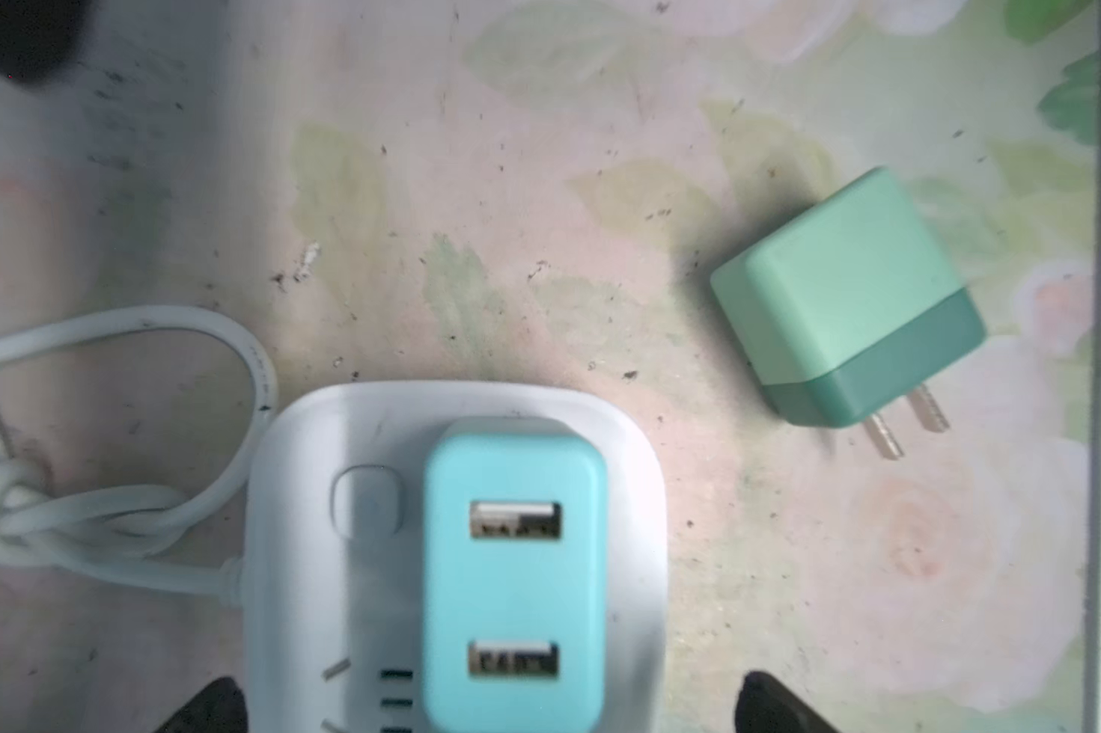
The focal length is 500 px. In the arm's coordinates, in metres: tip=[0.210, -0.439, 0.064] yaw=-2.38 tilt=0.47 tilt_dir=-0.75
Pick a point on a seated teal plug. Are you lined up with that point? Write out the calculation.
Seated teal plug: pixel (516, 585)
Spot straight below the gripper: (489, 682)
Gap right in the picture ≈ 0.005 m
Gap up in the picture ≈ 0.027 m
Picture right, in the arm's axes = (cos(yaw), sin(yaw)) = (cos(-2.38), sin(-2.38)) = (-0.724, -0.690)
Picture up, in the arm's axes = (-sin(yaw), cos(yaw)) = (0.690, -0.724)
Move = gap right × picture right + gap up × picture up = 0.005 × (-0.724, -0.690) + 0.027 × (0.690, -0.724) = (0.015, -0.023) m
New position = tip + move = (0.210, -0.439) + (0.015, -0.023) = (0.225, -0.462) m
Length of the move = √(0.015² + (-0.023)²) = 0.027 m
Lined up (within 0.02 m)? 0.027 ≥ 0.02, so no
